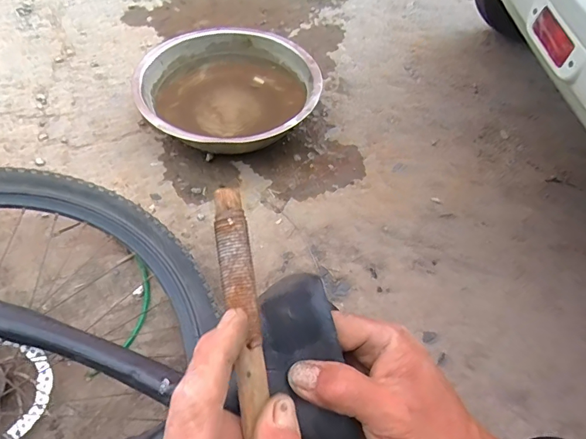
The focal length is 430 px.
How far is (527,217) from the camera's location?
857 millimetres

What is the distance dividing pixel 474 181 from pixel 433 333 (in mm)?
354

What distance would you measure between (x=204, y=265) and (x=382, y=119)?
0.537m

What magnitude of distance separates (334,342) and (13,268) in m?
0.727

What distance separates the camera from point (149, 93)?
0.921 m

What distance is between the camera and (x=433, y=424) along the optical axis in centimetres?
22.8

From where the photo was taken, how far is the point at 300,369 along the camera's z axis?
248mm

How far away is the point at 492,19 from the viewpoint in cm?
114.6

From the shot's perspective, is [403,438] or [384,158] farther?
[384,158]

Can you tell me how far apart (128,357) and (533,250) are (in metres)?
0.735

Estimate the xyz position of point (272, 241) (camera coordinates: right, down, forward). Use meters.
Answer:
(-0.039, 0.041, 0.814)

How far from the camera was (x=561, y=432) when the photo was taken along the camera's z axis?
2.176 feet

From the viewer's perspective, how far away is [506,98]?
102.9 centimetres

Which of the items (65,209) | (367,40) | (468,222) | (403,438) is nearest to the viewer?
(403,438)

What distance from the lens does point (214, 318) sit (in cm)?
67.5

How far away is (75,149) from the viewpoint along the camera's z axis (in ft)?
3.046

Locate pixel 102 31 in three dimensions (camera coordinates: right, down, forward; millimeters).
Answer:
(-510, -504, 1161)

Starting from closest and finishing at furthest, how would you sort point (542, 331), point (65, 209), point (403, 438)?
point (403, 438)
point (65, 209)
point (542, 331)

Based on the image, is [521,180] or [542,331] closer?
[542,331]

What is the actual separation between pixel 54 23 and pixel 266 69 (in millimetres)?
635

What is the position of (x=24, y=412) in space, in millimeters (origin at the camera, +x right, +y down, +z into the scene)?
(-369, 265, 596)

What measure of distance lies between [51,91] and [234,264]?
1.021 meters

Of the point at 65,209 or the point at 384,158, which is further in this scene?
the point at 384,158
